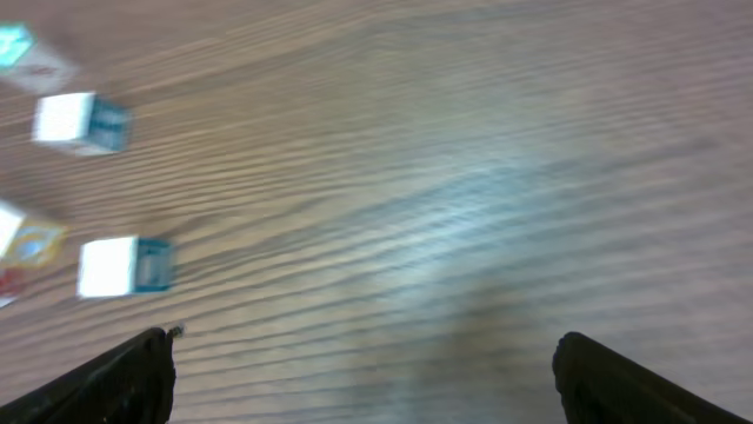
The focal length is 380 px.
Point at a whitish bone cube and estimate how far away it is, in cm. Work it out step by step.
Pixel: (126, 263)
Opposite edges: (123, 237), (126, 295)
Size in the image = sqrt((126 - 123)^2 + (295 - 237)^2) = 58 px
Physical size: about 3.1 cm
Distance = focal length * physical size / size in the image = 380 * 3.1 / 58 = 20.3 cm
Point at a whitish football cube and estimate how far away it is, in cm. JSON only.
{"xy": [35, 68], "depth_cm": 25.2}
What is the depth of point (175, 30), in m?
0.27
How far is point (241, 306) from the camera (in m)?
0.21
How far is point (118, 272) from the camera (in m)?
0.20
